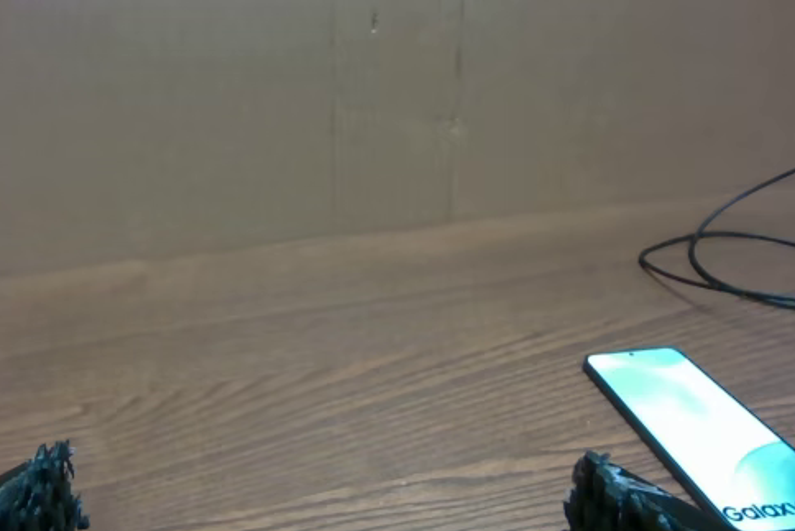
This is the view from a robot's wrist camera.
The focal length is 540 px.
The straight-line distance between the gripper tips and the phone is 321 millimeters.
